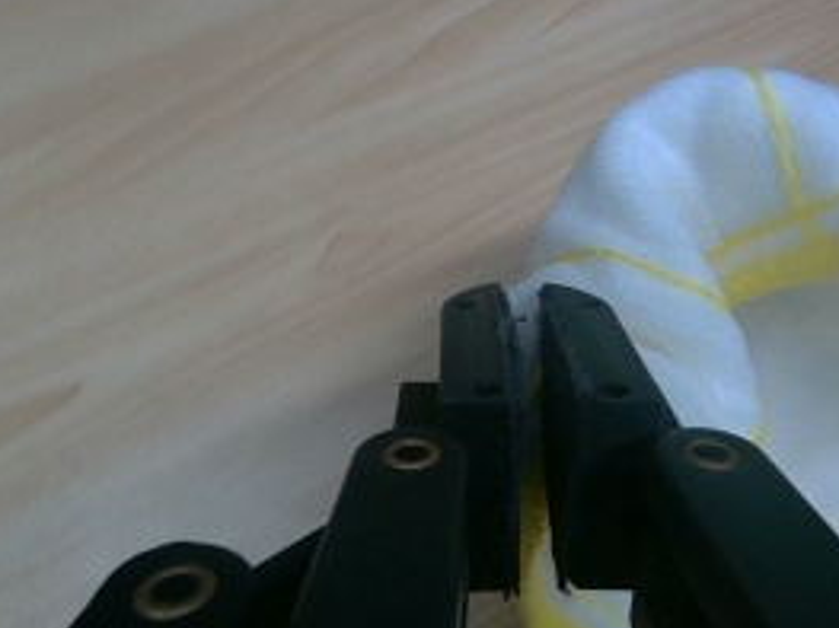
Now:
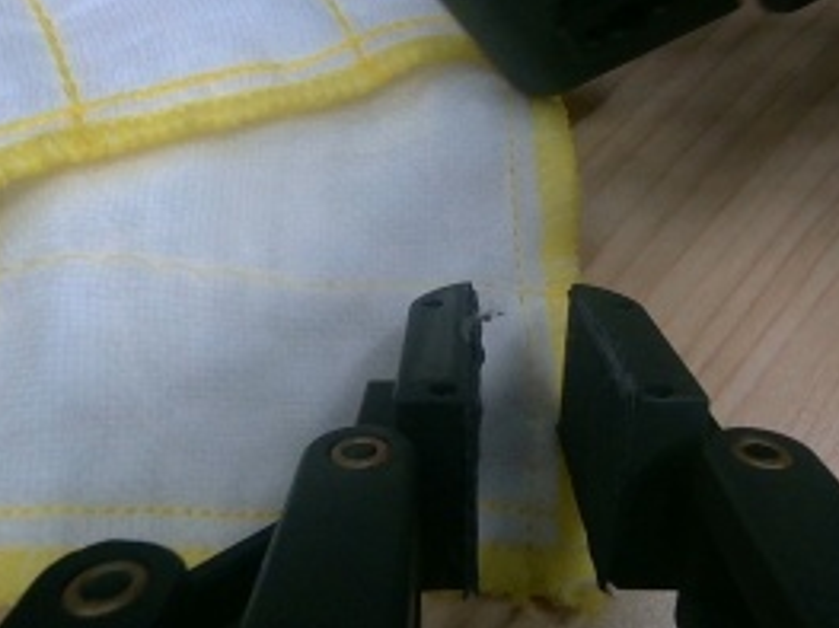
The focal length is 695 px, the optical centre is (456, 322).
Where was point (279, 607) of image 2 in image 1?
on the gripper
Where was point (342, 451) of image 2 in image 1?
on the gripper
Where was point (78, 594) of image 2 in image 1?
on the gripper
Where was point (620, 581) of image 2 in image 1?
on the gripper
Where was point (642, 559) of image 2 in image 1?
on the gripper
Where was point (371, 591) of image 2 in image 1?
on the gripper
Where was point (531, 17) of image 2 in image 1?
out of view
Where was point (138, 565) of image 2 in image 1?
on the gripper
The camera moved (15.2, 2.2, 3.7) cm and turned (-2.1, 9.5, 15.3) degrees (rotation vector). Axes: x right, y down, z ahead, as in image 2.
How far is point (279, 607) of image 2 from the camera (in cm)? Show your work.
Match in image 1: it moves with the camera, so can't triangulate
Depth ≈ 5.2 cm
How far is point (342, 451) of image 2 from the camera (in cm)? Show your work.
Match in image 1: it moves with the camera, so can't triangulate
Depth ≈ 7.1 cm
